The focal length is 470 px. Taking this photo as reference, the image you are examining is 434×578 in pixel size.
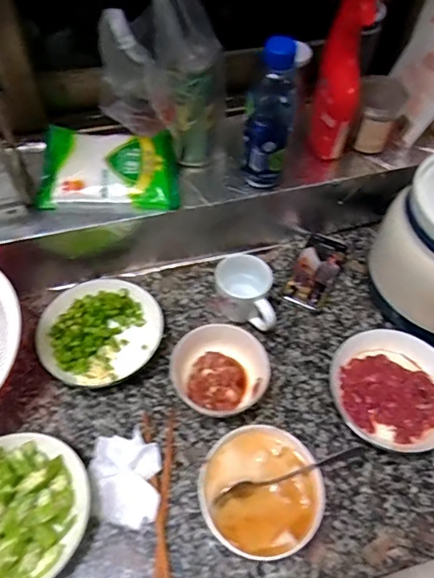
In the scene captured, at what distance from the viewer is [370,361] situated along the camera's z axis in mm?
665

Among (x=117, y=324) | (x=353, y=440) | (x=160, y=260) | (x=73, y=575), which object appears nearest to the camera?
(x=73, y=575)

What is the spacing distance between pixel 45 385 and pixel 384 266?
51.2 centimetres

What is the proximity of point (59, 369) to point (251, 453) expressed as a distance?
284 mm

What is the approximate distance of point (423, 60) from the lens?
709mm

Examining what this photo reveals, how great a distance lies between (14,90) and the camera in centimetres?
67.1

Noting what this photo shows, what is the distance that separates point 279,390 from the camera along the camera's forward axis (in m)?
0.664

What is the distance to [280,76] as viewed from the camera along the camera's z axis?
1.902ft

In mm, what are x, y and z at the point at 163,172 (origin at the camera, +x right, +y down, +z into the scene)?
(-80, -173, 698)

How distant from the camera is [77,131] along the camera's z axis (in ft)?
2.396

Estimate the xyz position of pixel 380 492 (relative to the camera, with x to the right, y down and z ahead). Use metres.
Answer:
(0.202, 0.252, 0.587)

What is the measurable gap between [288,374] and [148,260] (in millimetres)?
297

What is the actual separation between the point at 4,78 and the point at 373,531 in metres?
0.760

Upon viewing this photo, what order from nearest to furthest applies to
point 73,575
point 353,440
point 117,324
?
1. point 73,575
2. point 353,440
3. point 117,324

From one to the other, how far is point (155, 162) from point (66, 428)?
0.395 meters

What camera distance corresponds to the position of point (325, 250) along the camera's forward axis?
0.787 metres

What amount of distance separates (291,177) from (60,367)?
0.445 metres

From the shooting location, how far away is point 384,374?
641mm

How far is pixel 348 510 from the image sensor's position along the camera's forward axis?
575mm

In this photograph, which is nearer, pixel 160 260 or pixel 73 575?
pixel 73 575

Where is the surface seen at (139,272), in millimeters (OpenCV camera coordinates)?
(-126, -26, 770)
